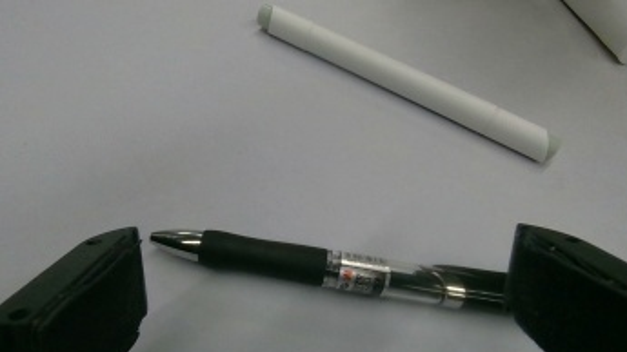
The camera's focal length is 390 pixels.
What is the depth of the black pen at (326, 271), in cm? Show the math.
Actual size ≈ 1.1 cm
Endpoints: (325, 285), (330, 251)
Size in the image = √((330 − 325)² + (285 − 251)²) = 34 px
Distance = focal length × actual size / size in the image = 390 × 1.1 / 34 = 12.6 cm
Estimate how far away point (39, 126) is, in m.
0.146
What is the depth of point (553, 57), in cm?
21.3
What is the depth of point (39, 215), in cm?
12.6
